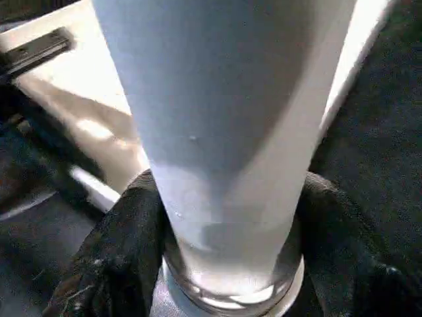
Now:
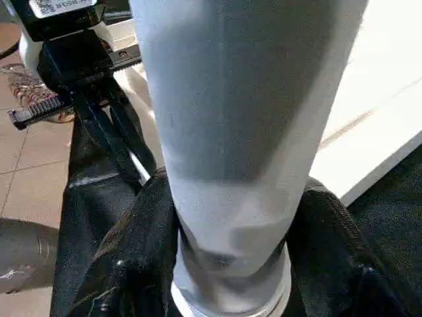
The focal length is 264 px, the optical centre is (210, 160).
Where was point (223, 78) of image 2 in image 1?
moved
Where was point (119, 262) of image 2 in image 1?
on the gripper
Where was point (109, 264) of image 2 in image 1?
on the gripper
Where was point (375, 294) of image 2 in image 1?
on the gripper
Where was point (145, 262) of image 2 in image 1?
on the gripper
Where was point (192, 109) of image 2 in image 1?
moved
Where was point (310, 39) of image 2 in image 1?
on the gripper
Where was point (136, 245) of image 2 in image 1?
on the gripper
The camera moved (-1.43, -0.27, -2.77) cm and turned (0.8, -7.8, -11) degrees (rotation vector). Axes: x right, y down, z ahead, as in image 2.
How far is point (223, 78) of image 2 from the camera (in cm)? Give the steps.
Match in image 1: it moved, so can't triangulate
Depth: about 5.0 cm
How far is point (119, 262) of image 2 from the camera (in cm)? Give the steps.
Match in image 1: it moves with the camera, so can't triangulate
Depth: about 6.1 cm
